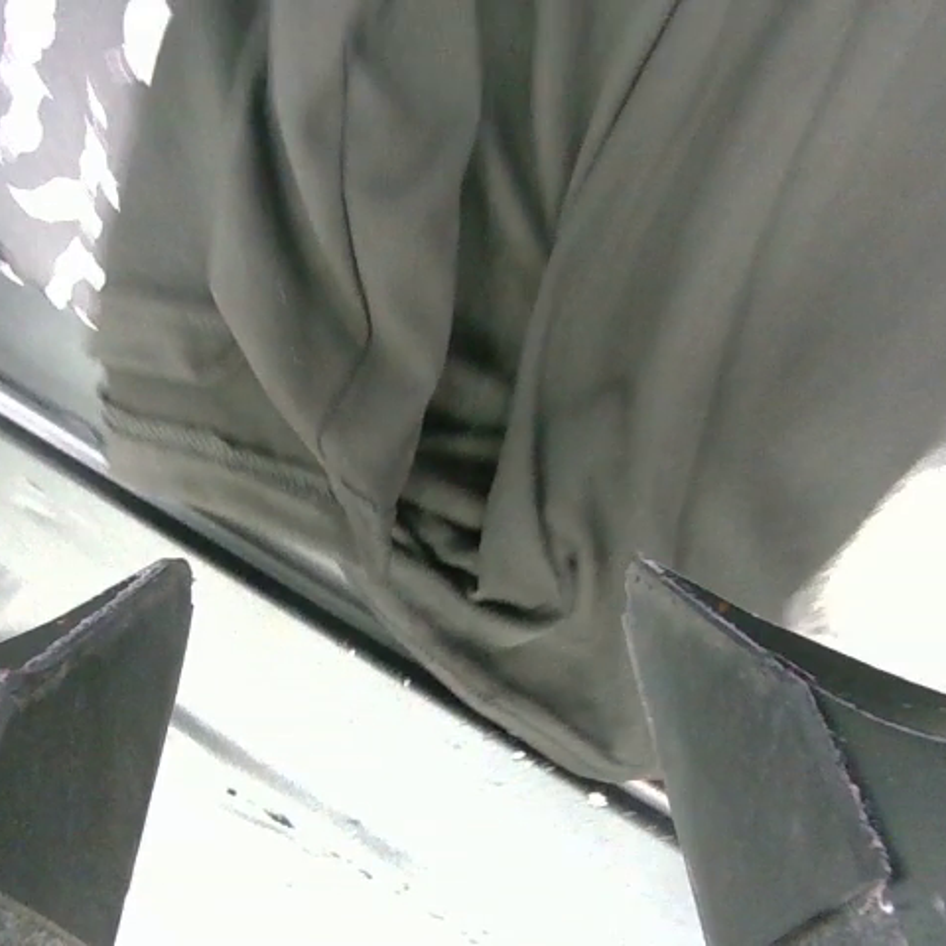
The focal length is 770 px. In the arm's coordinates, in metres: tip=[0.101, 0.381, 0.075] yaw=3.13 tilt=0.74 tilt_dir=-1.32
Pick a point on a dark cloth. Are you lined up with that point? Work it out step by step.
Dark cloth: pixel (503, 296)
Where the gripper would land if lowered vertically: (453, 523)
Offset right in the picture ≈ 0.013 m
Offset up in the picture ≈ 0.057 m
Picture right, in the arm's axes = (cos(yaw), sin(yaw)) = (cos(3.13), sin(3.13)) = (-1.000, 0.012)
Picture up, in the arm's axes = (-sin(yaw), cos(yaw)) = (-0.012, -1.000)
Move = offset right × picture right + offset up × picture up = 0.013 × (-1.000, 0.012) + 0.057 × (-0.012, -1.000) = (-0.014, -0.057) m
Goal = tip + move = (0.101, 0.381) + (-0.014, -0.057) = (0.087, 0.324) m
Length of the move = √((-0.014)² + (-0.057)²) = 0.059 m
Lined up (within 0.02 m)? 0.059 ≥ 0.02, so no
